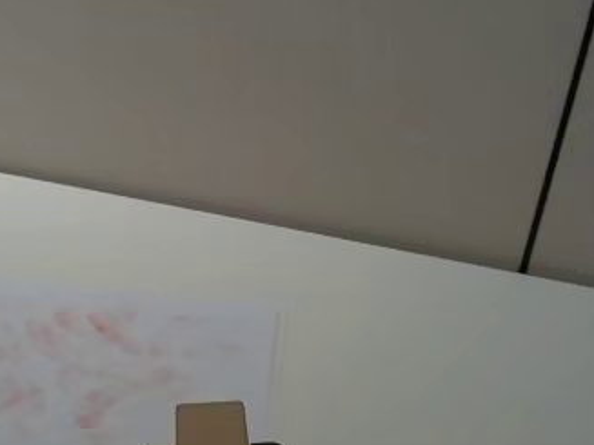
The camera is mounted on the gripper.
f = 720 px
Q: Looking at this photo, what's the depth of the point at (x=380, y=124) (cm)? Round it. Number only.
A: 43
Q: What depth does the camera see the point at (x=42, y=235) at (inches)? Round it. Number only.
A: 16
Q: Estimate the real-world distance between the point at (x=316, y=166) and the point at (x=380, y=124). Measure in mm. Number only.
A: 46
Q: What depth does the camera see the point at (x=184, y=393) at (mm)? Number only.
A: 304
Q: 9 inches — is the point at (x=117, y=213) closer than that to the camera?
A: Nope.
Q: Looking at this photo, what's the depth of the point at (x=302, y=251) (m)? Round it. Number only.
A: 0.43
